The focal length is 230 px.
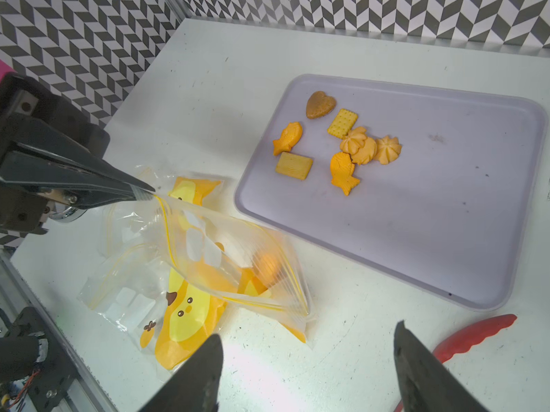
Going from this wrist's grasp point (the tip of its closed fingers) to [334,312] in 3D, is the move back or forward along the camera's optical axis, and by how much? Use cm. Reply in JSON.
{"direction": "forward", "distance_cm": 19.1}

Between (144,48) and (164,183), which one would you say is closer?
(164,183)

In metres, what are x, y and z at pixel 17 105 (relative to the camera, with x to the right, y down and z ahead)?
(-0.188, -0.068, 0.181)

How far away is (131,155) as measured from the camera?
524 mm

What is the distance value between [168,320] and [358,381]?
0.26 m

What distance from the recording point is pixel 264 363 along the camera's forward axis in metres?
0.29

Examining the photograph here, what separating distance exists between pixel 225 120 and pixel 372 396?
1.536 ft

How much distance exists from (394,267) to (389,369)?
10.5 cm

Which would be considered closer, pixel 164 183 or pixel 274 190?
pixel 274 190

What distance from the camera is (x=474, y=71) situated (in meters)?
0.34

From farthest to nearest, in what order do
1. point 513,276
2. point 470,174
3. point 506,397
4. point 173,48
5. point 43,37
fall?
point 173,48 → point 43,37 → point 470,174 → point 513,276 → point 506,397

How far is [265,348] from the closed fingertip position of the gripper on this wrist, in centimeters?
23.5

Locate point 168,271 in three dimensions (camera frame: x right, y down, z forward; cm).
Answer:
(-16.9, 9.8, 37.8)

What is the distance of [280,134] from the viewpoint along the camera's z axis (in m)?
0.42

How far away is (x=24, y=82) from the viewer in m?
0.18

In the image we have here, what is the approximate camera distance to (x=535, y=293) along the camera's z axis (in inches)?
8.85

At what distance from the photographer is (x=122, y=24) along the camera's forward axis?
0.62 m

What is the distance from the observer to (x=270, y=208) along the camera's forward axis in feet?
1.20

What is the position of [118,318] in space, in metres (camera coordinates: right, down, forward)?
(-0.250, 0.169, 0.378)

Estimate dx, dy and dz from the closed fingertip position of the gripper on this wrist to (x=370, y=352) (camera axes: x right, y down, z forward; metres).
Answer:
(0.100, 0.104, 0.164)

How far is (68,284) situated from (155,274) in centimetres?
20.0

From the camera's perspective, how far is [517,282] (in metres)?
0.23

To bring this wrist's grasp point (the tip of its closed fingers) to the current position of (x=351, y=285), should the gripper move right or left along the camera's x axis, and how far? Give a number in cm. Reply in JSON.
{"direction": "right", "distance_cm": 8.8}

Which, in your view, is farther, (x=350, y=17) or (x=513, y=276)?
(x=350, y=17)

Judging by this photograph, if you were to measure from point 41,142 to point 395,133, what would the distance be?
393 millimetres

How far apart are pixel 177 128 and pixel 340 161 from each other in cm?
35.9

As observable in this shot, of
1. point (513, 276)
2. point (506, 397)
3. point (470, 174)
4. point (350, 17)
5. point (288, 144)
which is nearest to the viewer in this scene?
point (506, 397)
